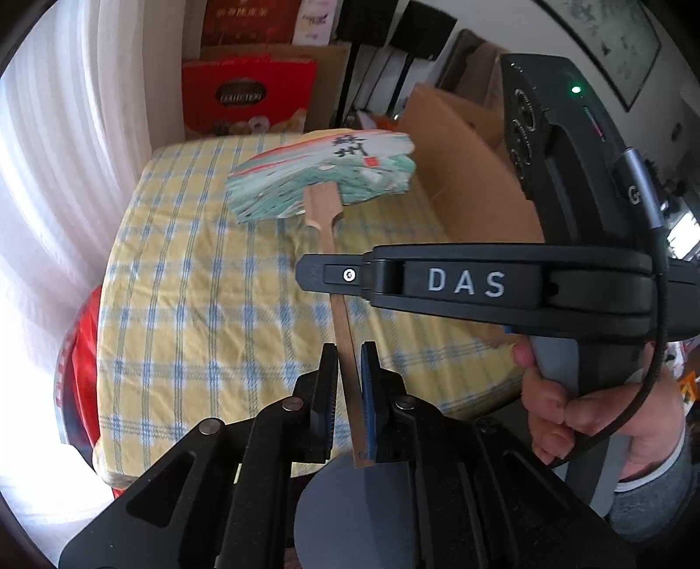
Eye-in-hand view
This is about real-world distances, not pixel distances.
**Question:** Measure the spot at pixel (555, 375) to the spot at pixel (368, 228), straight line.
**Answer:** approximately 23.4 centimeters

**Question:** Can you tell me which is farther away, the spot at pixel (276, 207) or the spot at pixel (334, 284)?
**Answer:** the spot at pixel (276, 207)

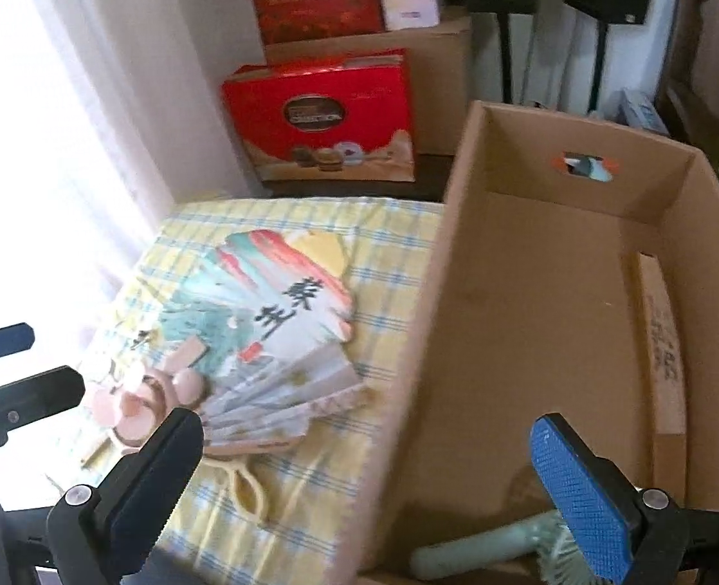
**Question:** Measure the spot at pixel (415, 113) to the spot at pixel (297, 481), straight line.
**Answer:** approximately 65.7 centimeters

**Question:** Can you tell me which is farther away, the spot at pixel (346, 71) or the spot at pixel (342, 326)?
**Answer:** the spot at pixel (346, 71)

